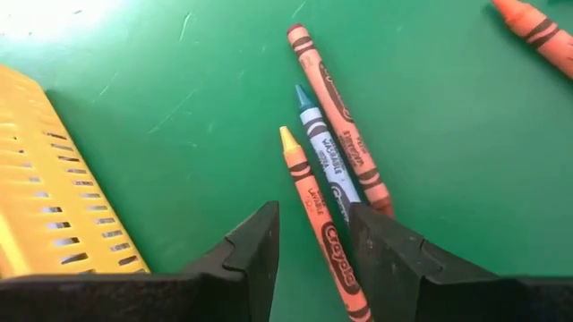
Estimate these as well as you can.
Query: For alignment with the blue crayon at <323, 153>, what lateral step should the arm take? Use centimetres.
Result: The lateral move that lines the hand up with the blue crayon at <323, 153> is 0.3 centimeters right.
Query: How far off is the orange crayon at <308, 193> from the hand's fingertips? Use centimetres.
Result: From the end effector fingertips to the orange crayon at <308, 193> it is 1.0 centimeters.
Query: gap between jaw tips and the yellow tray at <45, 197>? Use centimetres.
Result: The Euclidean distance from the gripper fingertips to the yellow tray at <45, 197> is 10.3 centimeters.
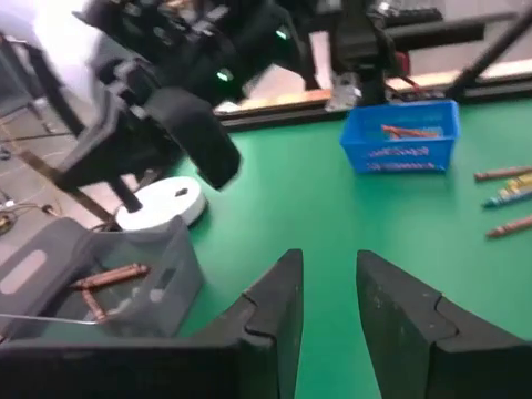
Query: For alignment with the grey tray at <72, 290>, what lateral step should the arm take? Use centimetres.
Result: The lateral move that lines the hand up with the grey tray at <72, 290> is 28.8 centimeters left.
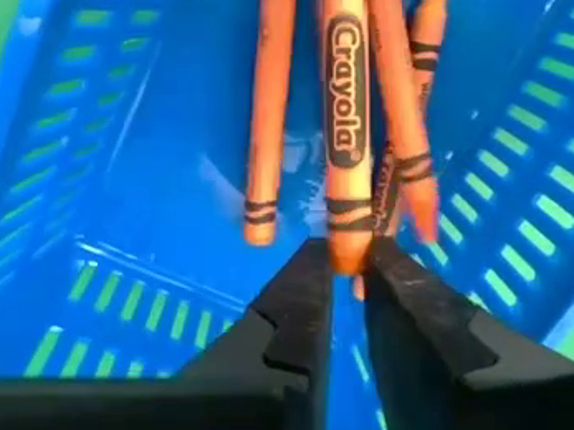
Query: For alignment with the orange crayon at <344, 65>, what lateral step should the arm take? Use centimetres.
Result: The lateral move that lines the hand up with the orange crayon at <344, 65> is 0.4 centimeters left.
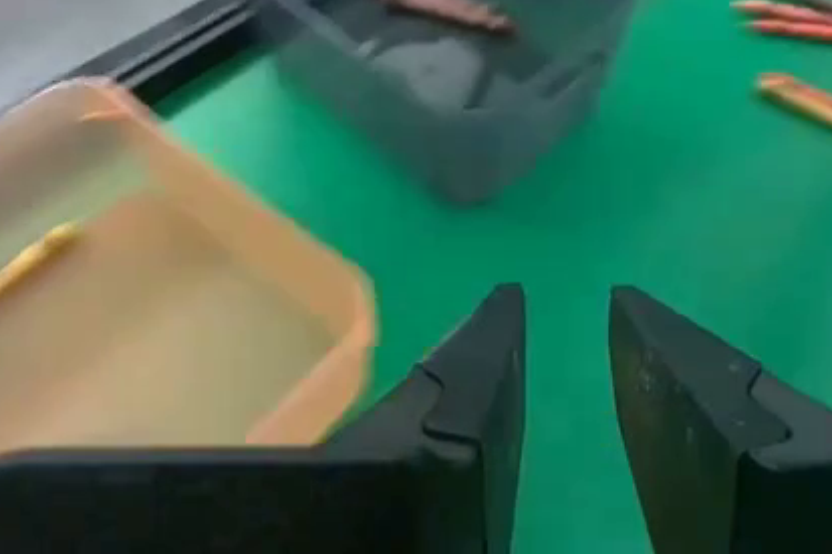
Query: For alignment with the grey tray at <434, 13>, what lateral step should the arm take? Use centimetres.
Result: The lateral move that lines the hand up with the grey tray at <434, 13> is 5.9 centimeters left.
